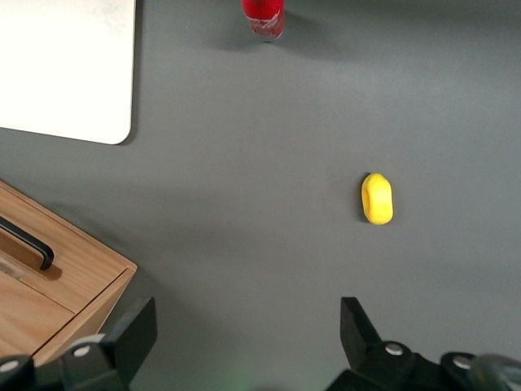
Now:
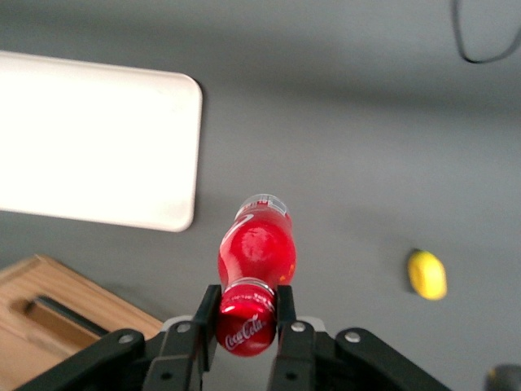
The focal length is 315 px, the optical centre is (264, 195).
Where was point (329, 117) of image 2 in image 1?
hidden
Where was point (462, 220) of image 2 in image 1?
[417, 142]
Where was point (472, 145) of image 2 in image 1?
[429, 57]
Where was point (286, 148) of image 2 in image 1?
[228, 56]
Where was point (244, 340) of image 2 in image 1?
moved
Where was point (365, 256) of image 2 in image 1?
[313, 179]
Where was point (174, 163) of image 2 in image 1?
[111, 71]
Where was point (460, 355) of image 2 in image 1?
[413, 290]
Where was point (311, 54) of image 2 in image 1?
out of view
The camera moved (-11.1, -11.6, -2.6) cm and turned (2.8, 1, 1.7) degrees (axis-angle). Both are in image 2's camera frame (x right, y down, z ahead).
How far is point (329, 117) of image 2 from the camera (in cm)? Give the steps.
Same point in image 1: hidden, so can't triangulate
Depth: about 52.5 cm
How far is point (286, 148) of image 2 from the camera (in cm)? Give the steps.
Same point in image 1: (228, 56)
Lens distortion: small
Corrected for the turn = (228, 56) rotated by (-2.8, -1, -1.7) degrees = (219, 75)
Shift in y = 75 - 148 = -73 px
Pixels from centre = 75 - 195 = -120 px
Depth = (focal length * move down - pixels from centre * move ahead) / shift = (315 * (-11.6) - (-120) * (-2.6)) / (-73) = (-3654 - 312) / (-73) = -3966 / (-73) = 54.3 cm
